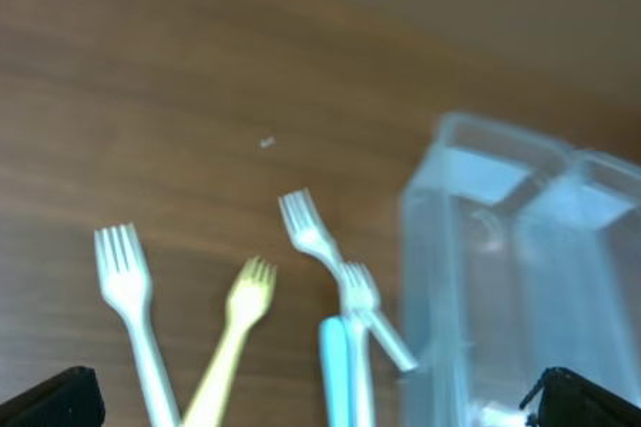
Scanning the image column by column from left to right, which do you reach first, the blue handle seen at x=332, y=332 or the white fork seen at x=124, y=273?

the white fork

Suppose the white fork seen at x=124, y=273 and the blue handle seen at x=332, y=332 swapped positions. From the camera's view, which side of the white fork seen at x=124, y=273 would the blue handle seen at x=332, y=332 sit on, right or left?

left

